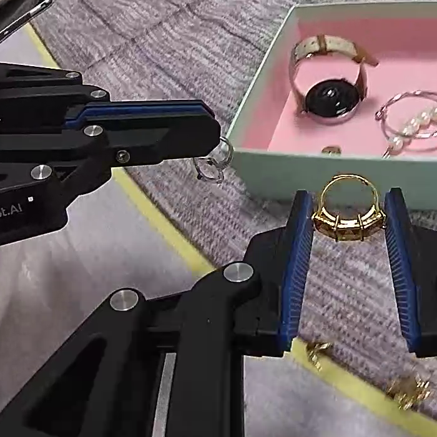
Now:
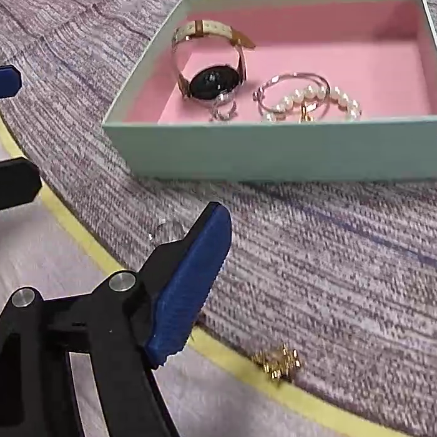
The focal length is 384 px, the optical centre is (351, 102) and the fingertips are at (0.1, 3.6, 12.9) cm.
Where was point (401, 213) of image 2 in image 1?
out of view
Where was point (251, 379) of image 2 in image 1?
[378, 407]
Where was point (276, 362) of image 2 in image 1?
[406, 393]
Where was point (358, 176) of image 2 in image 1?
out of view
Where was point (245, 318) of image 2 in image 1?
[375, 348]
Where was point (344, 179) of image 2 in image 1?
out of view
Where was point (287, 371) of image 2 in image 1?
[417, 402]
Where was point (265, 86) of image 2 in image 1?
[387, 105]
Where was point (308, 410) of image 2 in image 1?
[430, 436]
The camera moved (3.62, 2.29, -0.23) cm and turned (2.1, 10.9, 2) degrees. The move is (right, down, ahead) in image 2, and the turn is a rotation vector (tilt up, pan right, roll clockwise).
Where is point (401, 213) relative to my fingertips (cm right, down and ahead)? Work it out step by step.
Match in image 1: out of view, so can't triangulate
Depth: about 20.0 cm
Right of the camera: about 2.7 cm
Down from the camera: about 6.0 cm
From the fingertips = (right, down, depth) - fingertips = (2.7, 6.0, 20.0) - (0.1, 3.6, 12.9) = (2.6, 2.4, 7.1) cm
Between the fingers? no
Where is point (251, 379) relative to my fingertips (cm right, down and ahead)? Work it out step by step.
Match in image 1: (378, 407)
Lens distortion: too large to triangulate
Depth: about 13.3 cm
Right of the camera: about -4.4 cm
Down from the camera: about 12.3 cm
From the fingertips = (right, down, depth) - fingertips = (-4.4, 12.3, 13.3) - (0.1, 3.6, 12.9) = (-4.5, 8.7, 0.4) cm
Between the fingers? no
